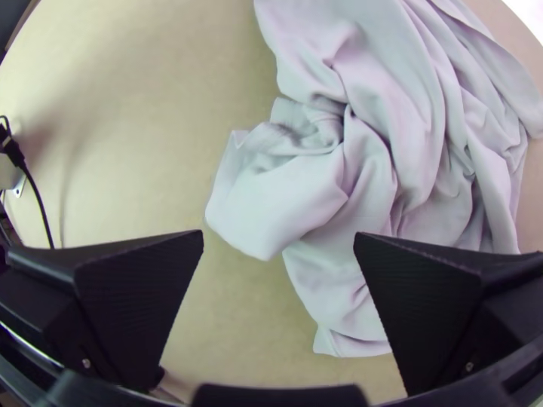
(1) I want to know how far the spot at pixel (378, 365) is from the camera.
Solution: 23.0 centimetres
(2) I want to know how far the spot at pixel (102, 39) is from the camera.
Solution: 22.6 centimetres
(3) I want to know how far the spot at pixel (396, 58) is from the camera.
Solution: 17.4 centimetres
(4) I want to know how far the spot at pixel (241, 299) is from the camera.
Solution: 23.2 centimetres
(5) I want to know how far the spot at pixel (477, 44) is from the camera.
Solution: 18.4 centimetres
